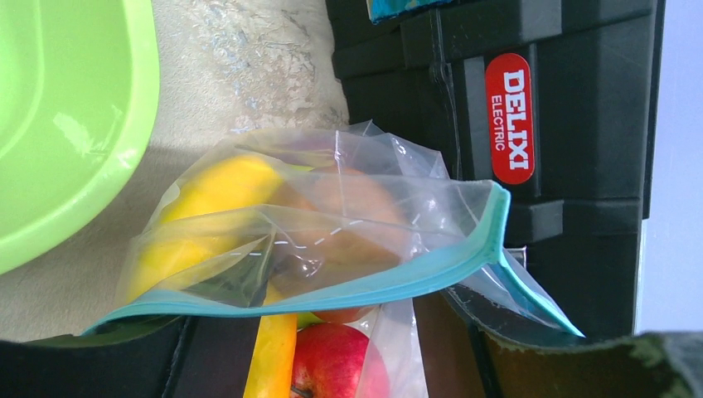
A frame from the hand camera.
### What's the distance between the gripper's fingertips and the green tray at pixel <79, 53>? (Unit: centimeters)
11.8 cm, roughly.

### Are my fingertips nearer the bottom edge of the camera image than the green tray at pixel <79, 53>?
Yes.

